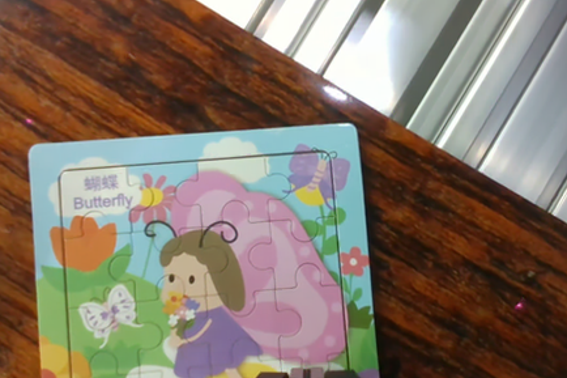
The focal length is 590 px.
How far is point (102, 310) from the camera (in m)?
0.262
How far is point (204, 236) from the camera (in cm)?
26.6
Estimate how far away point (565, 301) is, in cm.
27.7
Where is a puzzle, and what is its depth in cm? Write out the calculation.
Location: (201, 245)
Edges: (37, 300), (369, 278)
Apparent span = sqrt((369 - 37)**2 + (300 - 278)**2) = 333 px
Physical span ~ 14.8 cm
Distance = focal length * physical span / apparent span = 590 * 14.8 / 333 = 26.2 cm
